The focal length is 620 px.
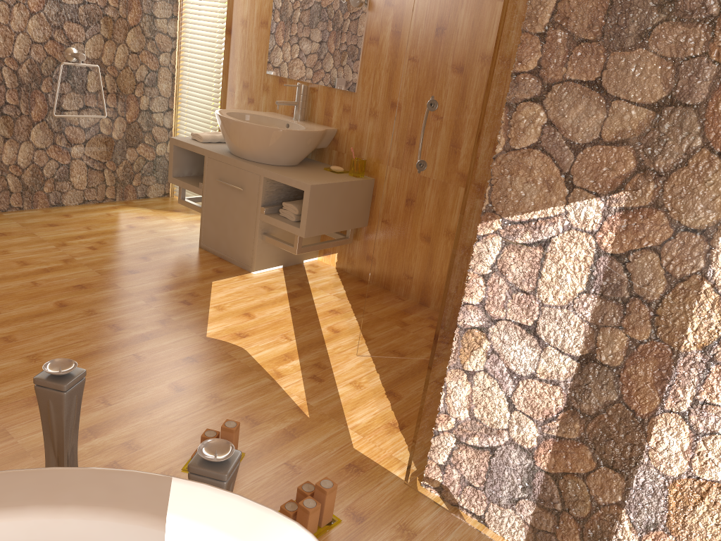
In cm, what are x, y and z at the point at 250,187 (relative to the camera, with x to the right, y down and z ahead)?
(-57, -43, 324)

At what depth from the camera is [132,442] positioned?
1887mm

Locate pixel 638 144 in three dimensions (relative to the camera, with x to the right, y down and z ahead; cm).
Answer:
(59, -26, 131)

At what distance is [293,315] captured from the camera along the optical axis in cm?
291

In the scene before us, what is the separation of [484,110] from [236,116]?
7.52 ft

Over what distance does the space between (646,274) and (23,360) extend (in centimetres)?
204

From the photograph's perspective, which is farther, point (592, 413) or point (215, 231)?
point (215, 231)

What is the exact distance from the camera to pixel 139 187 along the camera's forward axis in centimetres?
429

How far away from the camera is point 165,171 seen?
4.40m

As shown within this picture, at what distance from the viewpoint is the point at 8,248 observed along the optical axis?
125 inches

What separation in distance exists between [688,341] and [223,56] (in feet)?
11.2

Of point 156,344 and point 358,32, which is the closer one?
point 156,344

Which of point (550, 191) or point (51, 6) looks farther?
point (51, 6)

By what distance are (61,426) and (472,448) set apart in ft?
3.39

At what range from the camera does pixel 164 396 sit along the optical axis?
2.14 meters

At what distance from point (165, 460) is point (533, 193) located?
4.20 ft

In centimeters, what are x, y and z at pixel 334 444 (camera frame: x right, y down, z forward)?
(-8, 57, 203)

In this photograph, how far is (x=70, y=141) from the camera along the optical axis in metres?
3.82

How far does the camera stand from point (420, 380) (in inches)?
99.0

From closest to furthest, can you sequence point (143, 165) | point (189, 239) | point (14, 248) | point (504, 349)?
point (504, 349), point (14, 248), point (189, 239), point (143, 165)

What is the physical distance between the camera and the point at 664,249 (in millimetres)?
1316

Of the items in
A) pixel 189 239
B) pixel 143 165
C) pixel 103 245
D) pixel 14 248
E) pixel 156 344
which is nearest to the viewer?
pixel 156 344

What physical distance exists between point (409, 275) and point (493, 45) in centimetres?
91
